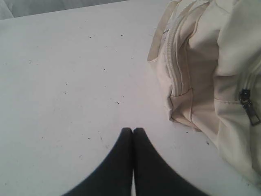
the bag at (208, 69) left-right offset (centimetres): 8 right
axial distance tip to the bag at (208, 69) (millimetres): 106
